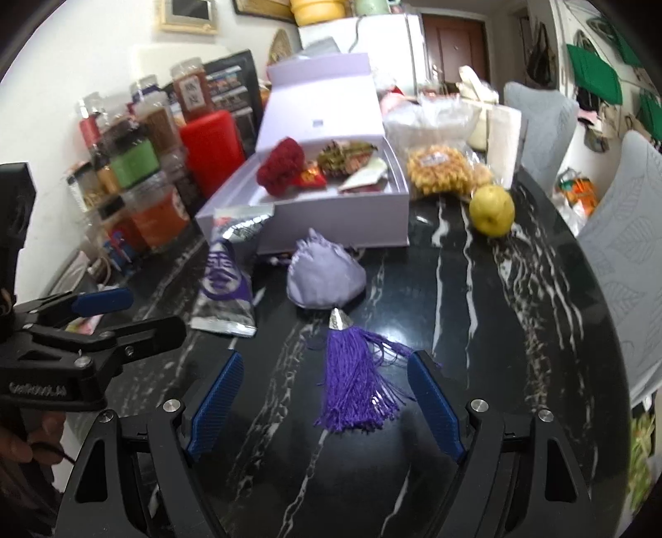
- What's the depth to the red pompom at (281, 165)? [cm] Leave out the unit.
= 30.6
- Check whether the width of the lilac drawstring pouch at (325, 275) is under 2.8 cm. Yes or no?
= no
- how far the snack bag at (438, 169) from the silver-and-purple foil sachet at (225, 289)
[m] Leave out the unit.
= 0.280
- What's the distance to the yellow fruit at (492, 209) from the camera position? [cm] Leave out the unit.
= 20.4
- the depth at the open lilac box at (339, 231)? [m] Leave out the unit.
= 0.241
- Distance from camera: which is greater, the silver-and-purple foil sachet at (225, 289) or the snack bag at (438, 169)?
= snack bag
